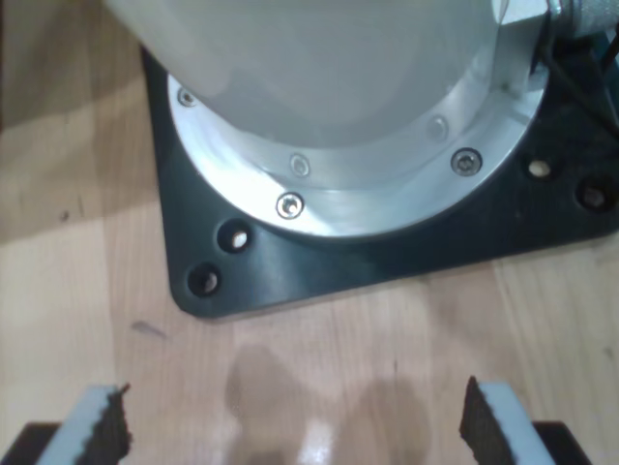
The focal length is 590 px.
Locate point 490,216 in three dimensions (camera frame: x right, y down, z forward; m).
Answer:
(0.054, -0.006, 0.177)

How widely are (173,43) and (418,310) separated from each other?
10.7 cm

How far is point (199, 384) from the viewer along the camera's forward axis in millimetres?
190

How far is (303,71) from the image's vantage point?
11.9 centimetres

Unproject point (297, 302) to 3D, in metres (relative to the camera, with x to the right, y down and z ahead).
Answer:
(-0.004, 0.021, 0.189)

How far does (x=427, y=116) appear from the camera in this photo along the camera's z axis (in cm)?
15.9

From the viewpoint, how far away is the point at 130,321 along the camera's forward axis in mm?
201

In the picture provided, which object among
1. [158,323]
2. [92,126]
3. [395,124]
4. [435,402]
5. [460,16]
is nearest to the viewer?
[460,16]

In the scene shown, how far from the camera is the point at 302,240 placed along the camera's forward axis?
0.188m

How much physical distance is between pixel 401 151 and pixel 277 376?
0.079 m

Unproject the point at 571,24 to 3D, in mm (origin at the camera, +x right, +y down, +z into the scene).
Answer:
(66, -54, 151)

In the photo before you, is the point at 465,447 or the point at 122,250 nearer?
the point at 465,447

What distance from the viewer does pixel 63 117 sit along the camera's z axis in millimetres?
226

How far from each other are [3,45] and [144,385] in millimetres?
152

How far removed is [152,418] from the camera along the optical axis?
0.628 feet

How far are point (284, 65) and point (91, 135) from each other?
13.0 centimetres

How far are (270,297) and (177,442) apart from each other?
54mm

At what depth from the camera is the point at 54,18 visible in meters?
0.238

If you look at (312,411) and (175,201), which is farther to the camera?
(175,201)

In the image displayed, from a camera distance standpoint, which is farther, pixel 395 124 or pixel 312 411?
pixel 312 411

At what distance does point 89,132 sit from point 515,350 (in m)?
0.167

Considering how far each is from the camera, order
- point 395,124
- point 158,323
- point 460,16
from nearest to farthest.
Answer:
1. point 460,16
2. point 395,124
3. point 158,323

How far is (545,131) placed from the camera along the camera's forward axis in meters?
0.180
